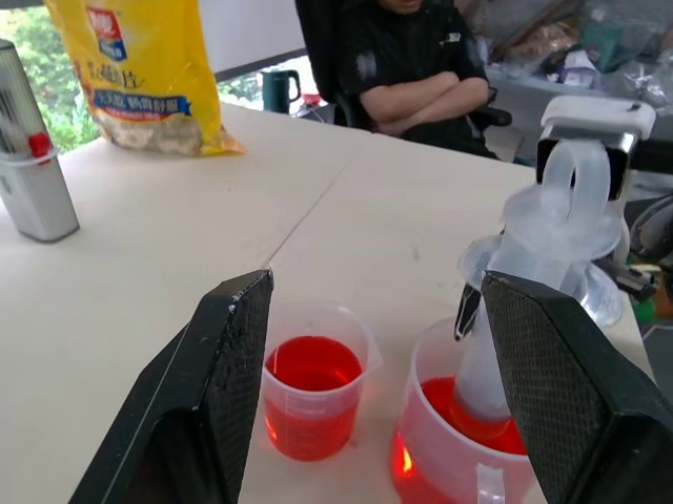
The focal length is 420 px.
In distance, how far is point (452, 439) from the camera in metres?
0.194

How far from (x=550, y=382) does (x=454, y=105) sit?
114.7 centimetres

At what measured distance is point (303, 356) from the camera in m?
0.287

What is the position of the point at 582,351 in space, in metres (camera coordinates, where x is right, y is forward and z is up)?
(0.039, 0.064, -0.015)

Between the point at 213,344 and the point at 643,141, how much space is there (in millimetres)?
208

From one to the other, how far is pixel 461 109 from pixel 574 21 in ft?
2.067

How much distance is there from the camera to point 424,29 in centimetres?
107.3

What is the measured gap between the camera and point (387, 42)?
104.7cm

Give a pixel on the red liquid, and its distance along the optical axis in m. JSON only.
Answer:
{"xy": [468, 421], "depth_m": 0.255}

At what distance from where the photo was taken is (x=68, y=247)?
17.15 inches

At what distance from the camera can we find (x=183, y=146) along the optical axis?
23.65 inches

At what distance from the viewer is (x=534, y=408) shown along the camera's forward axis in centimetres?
7.5

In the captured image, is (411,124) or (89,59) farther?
(411,124)

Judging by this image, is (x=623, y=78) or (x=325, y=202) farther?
(x=623, y=78)

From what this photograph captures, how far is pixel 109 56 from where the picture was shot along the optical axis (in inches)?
20.43

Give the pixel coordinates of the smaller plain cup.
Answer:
[314,383]

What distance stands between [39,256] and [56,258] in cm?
1.8

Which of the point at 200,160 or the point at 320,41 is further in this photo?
the point at 320,41

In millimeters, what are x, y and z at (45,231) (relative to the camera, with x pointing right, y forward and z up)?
(-298, 429, 23)
